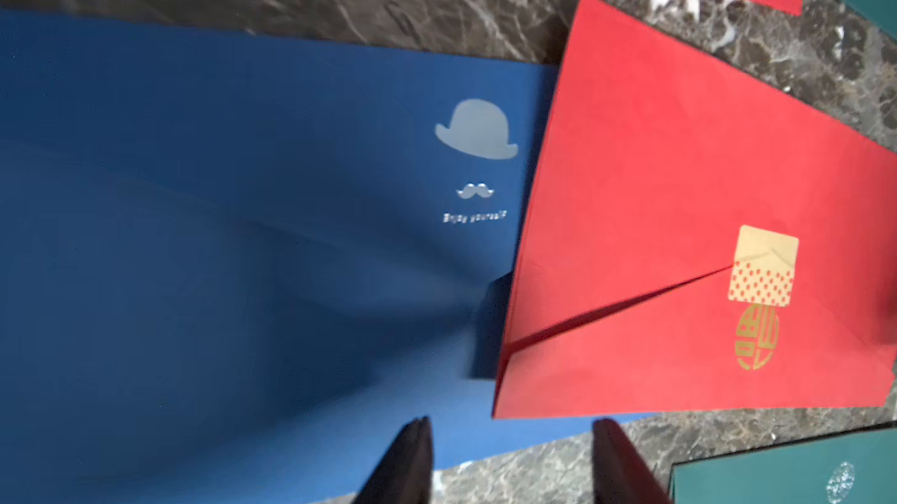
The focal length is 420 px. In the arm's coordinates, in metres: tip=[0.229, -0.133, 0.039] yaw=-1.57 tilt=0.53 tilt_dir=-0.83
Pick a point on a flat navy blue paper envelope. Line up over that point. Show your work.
Flat navy blue paper envelope: pixel (177, 227)
Where the gripper would land: (465, 377)
Error right in the picture ≈ -0.065 m
Error up in the picture ≈ 0.046 m
Picture right, in the arm's axes = (cos(yaw), sin(yaw)) = (cos(-1.57), sin(-1.57)) = (0.001, -1.000)
Picture up, in the arm's axes = (-sin(yaw), cos(yaw)) = (1.000, 0.001)
Move = error right · picture right + error up · picture up = -0.065 · (0.001, -1.000) + 0.046 · (1.000, 0.001) = (0.046, 0.065) m
New position = tip + move = (0.229, -0.133) + (0.046, 0.065) = (0.275, -0.068) m
Distance to move = √(0.046² + 0.065²) = 0.080 m
Lined up to begin with (within 0.02 m)? 0.080 ≥ 0.02, so no
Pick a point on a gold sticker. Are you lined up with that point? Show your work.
Gold sticker: pixel (765, 266)
Where the gripper would land: (465, 377)
Error right in the picture ≈ 0.119 m
Error up in the picture ≈ 0.018 m
Picture right, in the arm's axes = (cos(yaw), sin(yaw)) = (cos(-1.57), sin(-1.57)) = (0.001, -1.000)
Picture up, in the arm's axes = (-sin(yaw), cos(yaw)) = (1.000, 0.001)
Move = error right · picture right + error up · picture up = 0.119 · (0.001, -1.000) + 0.018 · (1.000, 0.001) = (0.018, -0.119) m
New position = tip + move = (0.229, -0.133) + (0.018, -0.119) = (0.247, -0.252) m
Distance to move = √(0.018² + (-0.119)²) = 0.120 m
Lined up (within 0.02 m)? 0.120 ≥ 0.02, so no
